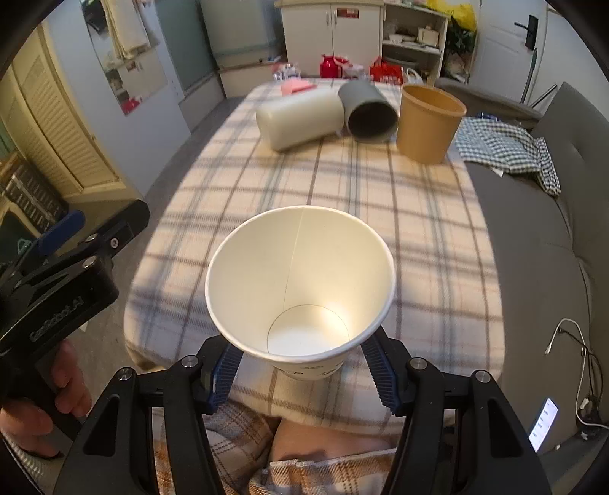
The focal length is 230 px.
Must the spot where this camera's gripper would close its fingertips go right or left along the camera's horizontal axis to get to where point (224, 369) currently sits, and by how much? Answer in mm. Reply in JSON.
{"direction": "left", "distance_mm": 32}

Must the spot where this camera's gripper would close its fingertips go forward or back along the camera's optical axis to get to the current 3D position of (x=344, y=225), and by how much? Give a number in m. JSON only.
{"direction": "back", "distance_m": 0.022}

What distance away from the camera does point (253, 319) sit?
0.12 meters

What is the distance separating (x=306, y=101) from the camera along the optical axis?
0.809 ft

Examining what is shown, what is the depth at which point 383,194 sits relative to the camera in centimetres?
24.3

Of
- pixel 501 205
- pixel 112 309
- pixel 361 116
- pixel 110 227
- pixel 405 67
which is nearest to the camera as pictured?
pixel 110 227

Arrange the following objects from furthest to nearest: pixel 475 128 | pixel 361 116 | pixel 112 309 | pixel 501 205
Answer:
pixel 112 309, pixel 475 128, pixel 501 205, pixel 361 116

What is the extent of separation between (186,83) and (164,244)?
5.382 ft

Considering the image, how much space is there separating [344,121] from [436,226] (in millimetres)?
180

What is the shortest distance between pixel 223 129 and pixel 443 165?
1.152ft

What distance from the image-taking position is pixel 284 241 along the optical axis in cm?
12.0

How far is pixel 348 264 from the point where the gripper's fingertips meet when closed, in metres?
0.04

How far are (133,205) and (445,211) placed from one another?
0.928ft

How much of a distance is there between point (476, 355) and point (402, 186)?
0.20 m

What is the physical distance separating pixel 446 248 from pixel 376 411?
0.537 feet

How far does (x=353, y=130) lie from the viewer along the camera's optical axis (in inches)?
11.10

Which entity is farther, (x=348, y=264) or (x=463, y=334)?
(x=463, y=334)

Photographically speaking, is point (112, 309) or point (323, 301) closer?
point (323, 301)

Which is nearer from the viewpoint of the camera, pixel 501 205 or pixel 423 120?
pixel 423 120

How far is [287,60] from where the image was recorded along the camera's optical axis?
1339 mm

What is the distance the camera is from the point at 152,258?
228 mm

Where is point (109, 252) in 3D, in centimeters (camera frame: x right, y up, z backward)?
(-9.6, 0.2, -8.7)

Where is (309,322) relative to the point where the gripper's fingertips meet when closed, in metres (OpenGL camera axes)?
(0.002, -0.005, -0.011)

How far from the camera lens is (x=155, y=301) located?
0.663ft

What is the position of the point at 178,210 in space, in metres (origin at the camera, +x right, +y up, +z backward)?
(-0.156, 0.056, -0.258)

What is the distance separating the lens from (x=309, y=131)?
0.27 meters

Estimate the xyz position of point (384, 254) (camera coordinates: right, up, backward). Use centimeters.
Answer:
(3.2, 0.0, -8.9)
